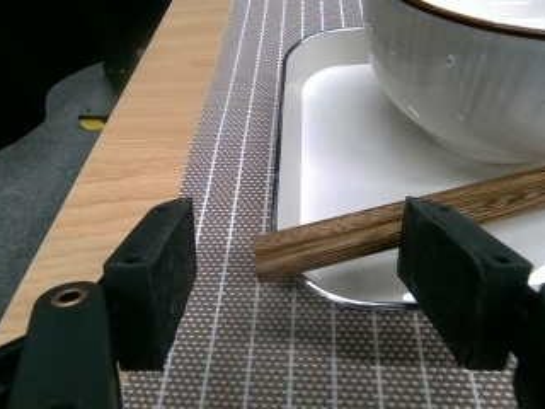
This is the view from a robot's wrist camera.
For this image, is the camera closer to the glossy white bowl at <498, 94> or not, when compared with the white tray at <344, 145>? -> yes
dist the chopstick at <511, 195> to the glossy white bowl at <498, 94>? -> 0.029 metres
Would the chopstick at <511, 195> be more than 0.18 metres from the camera in this shot? -> no
Based on this photo, what's the distance between the white tray at <344, 145> and the spot at <220, 125>? -> 0.063 metres
What's the z-distance of the spot at <2, 224> from the camera? -> 0.971 metres
which is deeper the spot at <438, 62> or the spot at <138, 75> -> the spot at <138, 75>
So how far away from us is the spot at <104, 96> in this picture? -> 1.247 metres
